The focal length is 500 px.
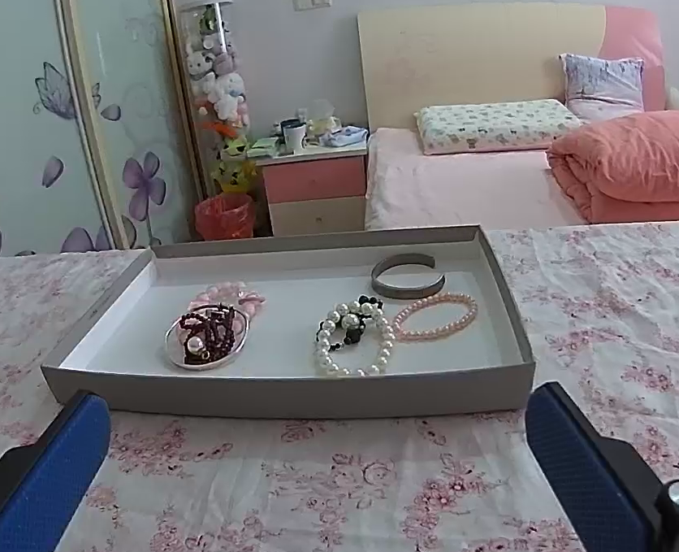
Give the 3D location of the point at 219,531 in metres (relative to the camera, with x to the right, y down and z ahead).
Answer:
(-0.059, 0.130, 0.225)

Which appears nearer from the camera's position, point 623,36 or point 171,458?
point 171,458

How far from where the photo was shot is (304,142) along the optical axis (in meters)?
2.113

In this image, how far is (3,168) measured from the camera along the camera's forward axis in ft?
3.671

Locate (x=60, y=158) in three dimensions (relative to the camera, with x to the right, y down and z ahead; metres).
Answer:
(-0.881, -0.361, 1.378)

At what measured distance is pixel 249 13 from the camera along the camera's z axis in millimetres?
2077

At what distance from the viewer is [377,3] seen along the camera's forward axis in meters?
2.017

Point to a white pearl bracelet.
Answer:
(353, 346)

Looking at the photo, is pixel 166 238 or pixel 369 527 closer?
pixel 369 527

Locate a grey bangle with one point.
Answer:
(407, 275)

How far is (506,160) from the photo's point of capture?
65.83 inches

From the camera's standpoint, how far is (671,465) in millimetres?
215

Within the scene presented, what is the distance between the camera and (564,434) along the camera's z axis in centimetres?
9.1

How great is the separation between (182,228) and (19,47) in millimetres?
1217

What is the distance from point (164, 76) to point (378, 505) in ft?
7.387

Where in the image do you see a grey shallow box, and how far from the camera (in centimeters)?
(288, 397), 28.4 centimeters

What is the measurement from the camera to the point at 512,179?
1.515 m

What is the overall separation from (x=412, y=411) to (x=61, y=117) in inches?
61.00

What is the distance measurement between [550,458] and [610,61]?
2359mm

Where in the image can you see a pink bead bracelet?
[434,316]

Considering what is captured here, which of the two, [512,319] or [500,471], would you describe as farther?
[512,319]
